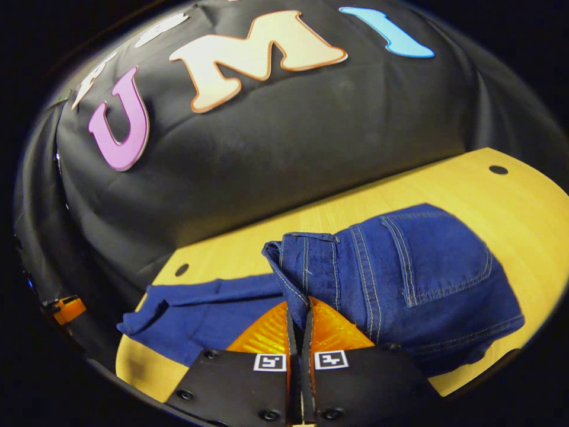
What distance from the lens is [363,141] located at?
0.457m

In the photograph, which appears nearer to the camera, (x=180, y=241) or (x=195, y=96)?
(x=195, y=96)

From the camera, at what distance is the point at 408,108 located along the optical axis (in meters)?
0.362

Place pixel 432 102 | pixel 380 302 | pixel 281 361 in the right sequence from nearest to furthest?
pixel 281 361 < pixel 380 302 < pixel 432 102

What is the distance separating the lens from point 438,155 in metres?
0.453

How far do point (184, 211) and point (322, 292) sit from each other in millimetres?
638

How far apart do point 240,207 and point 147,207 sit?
388 millimetres

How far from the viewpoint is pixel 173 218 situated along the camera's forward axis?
25.32 inches

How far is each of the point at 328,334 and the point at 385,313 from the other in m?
0.044

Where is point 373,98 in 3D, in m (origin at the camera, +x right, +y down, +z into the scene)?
(0.224, -0.344, 0.366)

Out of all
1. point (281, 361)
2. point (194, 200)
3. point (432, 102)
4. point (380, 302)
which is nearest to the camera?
point (281, 361)

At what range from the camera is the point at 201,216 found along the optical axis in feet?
2.108

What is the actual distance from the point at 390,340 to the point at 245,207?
58.6cm

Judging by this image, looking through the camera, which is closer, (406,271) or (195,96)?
(406,271)

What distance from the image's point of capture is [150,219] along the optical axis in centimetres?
62.4

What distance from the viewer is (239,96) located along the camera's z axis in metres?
0.399

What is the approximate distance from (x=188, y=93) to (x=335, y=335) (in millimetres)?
627

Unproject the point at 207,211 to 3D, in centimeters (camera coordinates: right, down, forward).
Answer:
(-27.4, -0.9, 62.9)

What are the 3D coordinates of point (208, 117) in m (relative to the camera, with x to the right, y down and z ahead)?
(-0.215, -0.301, 0.434)

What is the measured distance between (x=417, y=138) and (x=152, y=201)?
934 millimetres

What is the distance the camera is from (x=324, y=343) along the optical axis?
0.073 metres

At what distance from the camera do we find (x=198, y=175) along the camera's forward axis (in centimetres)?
55.1

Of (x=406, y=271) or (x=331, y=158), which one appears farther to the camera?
(x=331, y=158)
